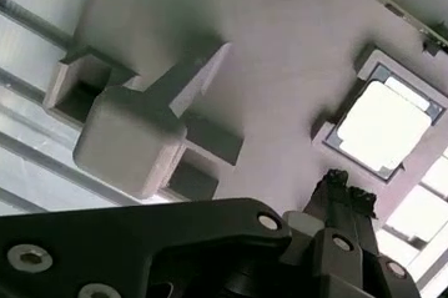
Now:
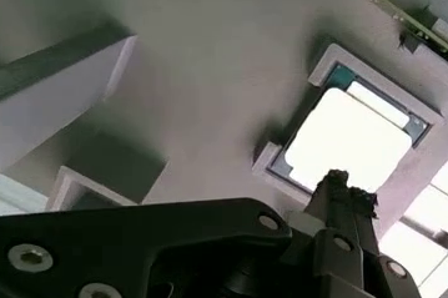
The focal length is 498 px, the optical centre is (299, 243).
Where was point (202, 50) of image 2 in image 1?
[278, 54]
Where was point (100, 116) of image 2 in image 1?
[198, 103]
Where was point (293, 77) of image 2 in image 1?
[346, 73]
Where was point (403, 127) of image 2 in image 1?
[425, 110]
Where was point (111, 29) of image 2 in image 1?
[212, 37]
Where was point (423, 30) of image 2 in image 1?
[441, 40]
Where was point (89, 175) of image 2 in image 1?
[199, 144]
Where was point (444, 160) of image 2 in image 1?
out of view
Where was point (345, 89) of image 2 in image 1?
[383, 82]
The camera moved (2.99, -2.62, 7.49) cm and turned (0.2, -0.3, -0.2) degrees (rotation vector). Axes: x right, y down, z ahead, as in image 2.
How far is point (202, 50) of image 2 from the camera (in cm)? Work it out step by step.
Same point in image 1: (278, 54)
Lens distortion: small
Without the rotation = (278, 54) rotated by (-0.2, 0.3, 0.2) degrees = (281, 56)
Shift in x = 281 - 202 = 79 px
Pixels from centre = 281 - 299 = -18 px
Depth = (focal length * move right - pixels from centre * move ahead) / shift = (498 * 2.99 - (-18) * 7.49) / 79 = (1489.02 - (-134.82)) / 79 = 1623.84 / 79 = 20.6 cm
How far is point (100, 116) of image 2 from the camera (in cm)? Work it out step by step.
Same point in image 1: (198, 103)
Lens distortion: small
Without the rotation = (198, 103) rotated by (-0.2, 0.3, 0.2) degrees = (201, 105)
Shift in x = 201 - 100 = 101 px
Pixels from centre = 201 - 299 = -98 px
Depth = (focal length * move right - pixels from centre * move ahead) / shift = (498 * 2.99 - (-98) * 7.49) / 101 = (1489.02 - (-734.02)) / 101 = 2223.04 / 101 = 22.0 cm
